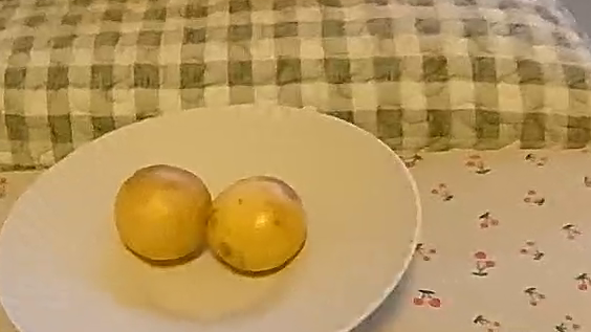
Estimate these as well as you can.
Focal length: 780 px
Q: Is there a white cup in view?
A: no
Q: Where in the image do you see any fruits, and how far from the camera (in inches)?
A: x=163, y=213, 15.6 in
